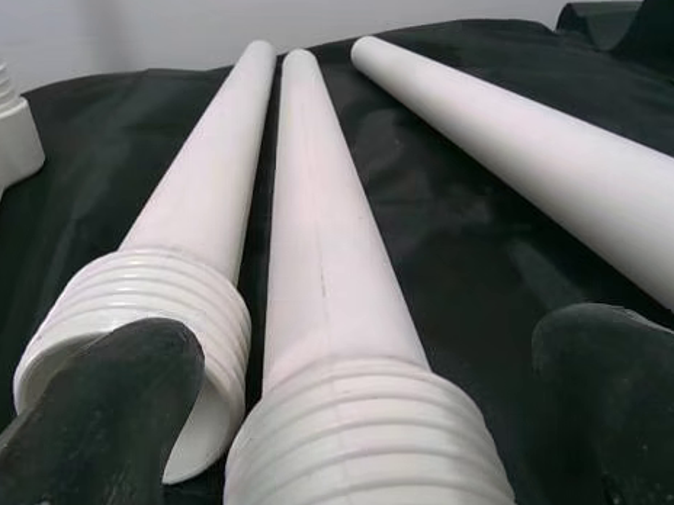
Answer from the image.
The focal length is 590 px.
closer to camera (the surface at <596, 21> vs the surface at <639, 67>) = surface at <639, 67>
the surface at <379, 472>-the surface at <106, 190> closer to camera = surface at <379, 472>
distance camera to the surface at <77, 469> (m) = 0.060
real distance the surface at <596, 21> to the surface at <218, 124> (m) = 0.341
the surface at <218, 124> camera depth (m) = 0.239
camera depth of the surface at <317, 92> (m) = 0.306
